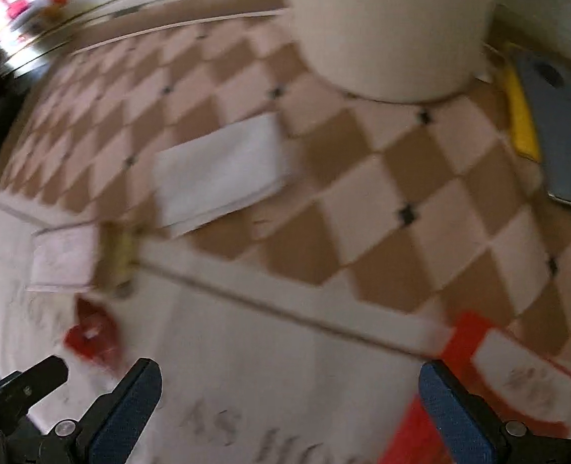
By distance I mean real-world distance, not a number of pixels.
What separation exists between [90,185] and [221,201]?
177 mm

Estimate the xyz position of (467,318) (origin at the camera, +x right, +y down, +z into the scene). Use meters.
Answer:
(0.119, 0.053, 0.172)

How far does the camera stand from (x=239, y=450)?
18.2 centimetres

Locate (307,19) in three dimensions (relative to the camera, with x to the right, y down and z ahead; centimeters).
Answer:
(1.4, -15.2, 18.3)

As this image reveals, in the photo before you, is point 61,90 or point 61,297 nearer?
point 61,297

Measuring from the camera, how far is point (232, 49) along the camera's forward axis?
0.298 m

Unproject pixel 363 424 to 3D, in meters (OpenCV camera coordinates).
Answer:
(0.051, 0.125, 0.172)

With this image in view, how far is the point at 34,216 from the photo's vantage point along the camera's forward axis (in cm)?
30.6

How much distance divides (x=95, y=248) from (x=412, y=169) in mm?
263

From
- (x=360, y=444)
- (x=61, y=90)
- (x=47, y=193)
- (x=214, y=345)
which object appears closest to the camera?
(x=360, y=444)

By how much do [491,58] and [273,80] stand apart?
221 mm

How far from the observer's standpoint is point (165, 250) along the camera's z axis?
242mm

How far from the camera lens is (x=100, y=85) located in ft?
1.148

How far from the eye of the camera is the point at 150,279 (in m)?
0.237

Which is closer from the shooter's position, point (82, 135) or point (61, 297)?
point (61, 297)

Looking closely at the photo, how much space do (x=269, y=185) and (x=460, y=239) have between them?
14.1cm

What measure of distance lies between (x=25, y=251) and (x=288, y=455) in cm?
37.9

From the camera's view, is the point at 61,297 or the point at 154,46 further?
the point at 154,46

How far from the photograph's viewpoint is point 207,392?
0.200 metres

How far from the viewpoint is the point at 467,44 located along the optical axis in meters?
0.171

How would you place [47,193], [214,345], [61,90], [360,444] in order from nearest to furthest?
[360,444]
[214,345]
[47,193]
[61,90]

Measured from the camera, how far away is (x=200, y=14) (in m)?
0.333

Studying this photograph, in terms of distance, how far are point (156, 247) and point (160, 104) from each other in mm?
163
